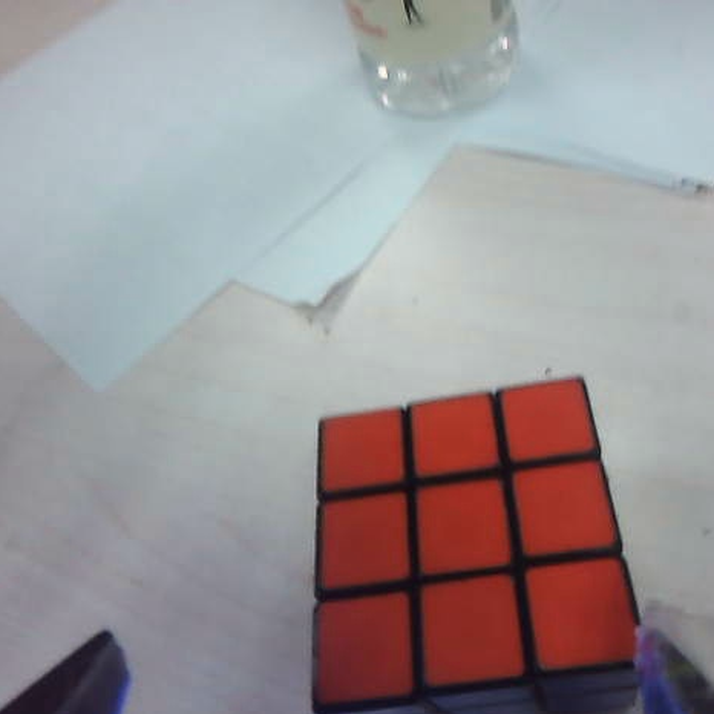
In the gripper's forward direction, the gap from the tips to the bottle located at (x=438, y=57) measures 21.5 cm.
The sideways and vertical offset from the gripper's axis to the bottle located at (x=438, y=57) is 0.2 cm right and 4.4 cm up.
